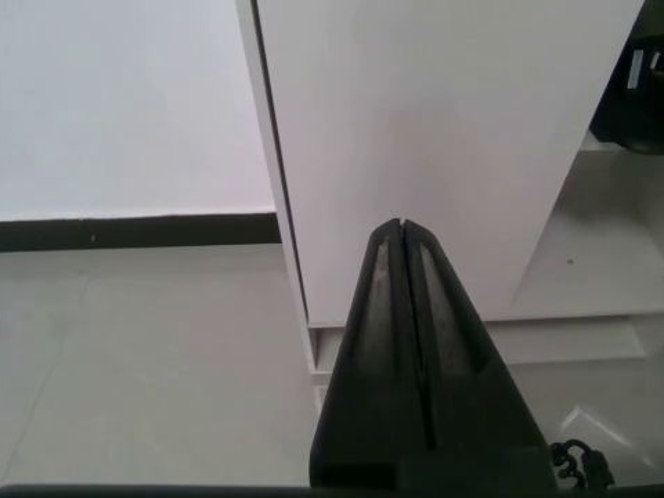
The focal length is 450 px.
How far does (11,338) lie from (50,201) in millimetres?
168

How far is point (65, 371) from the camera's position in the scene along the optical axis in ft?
1.71

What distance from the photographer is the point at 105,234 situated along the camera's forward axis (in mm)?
604

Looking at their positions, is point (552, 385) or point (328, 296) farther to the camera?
point (552, 385)

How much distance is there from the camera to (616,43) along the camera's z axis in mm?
225

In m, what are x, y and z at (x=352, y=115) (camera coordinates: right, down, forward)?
(0.012, -0.076, 0.256)

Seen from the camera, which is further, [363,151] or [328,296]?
[328,296]

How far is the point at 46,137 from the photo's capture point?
0.51 metres

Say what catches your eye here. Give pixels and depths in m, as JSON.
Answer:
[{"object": "grey floor", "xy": [105, 374], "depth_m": 0.517}]

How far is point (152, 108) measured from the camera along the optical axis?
48.8 centimetres

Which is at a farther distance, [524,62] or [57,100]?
[57,100]

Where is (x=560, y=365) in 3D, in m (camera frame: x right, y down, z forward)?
(0.266, 0.136, 0.499)

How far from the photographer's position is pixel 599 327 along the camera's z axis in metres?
0.51

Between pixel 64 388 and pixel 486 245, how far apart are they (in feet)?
1.55

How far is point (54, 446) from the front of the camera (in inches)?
18.57

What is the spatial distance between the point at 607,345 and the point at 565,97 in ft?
1.23

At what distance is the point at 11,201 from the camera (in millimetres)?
574

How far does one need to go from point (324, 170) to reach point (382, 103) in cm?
5.7
